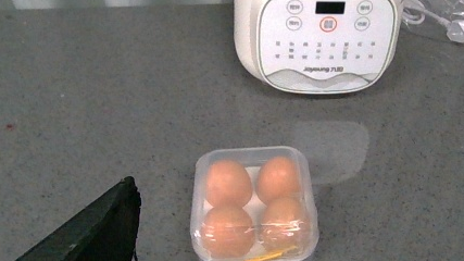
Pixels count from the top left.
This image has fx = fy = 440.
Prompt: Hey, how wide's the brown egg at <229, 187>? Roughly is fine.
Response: Roughly 4 centimetres.

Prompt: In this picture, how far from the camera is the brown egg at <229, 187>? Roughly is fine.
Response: The camera is 36 centimetres from the brown egg at <229, 187>.

